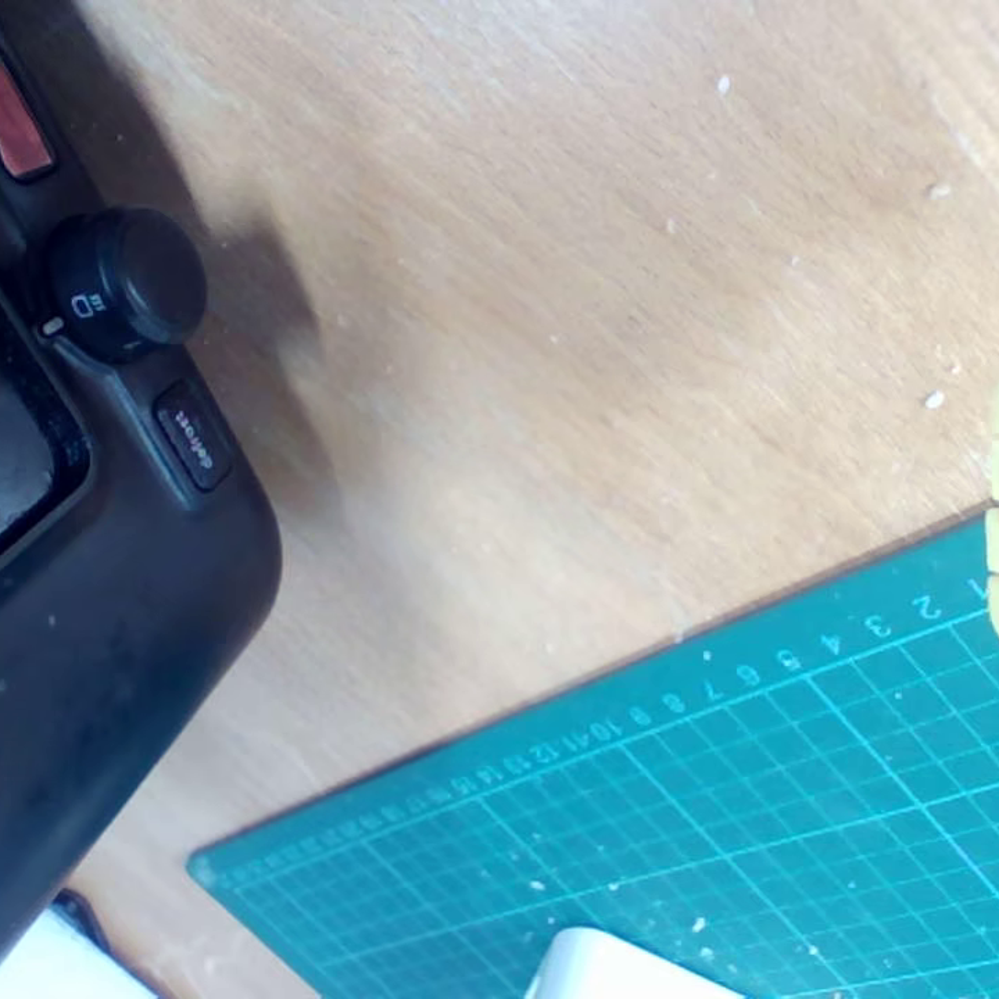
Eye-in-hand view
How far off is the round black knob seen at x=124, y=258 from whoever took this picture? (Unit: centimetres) 25.9 centimetres.
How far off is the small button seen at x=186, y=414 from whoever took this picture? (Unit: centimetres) 30.0 centimetres.
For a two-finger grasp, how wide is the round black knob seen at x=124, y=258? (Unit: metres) 0.040 metres.
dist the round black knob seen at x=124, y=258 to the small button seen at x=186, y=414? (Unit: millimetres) 54 millimetres.
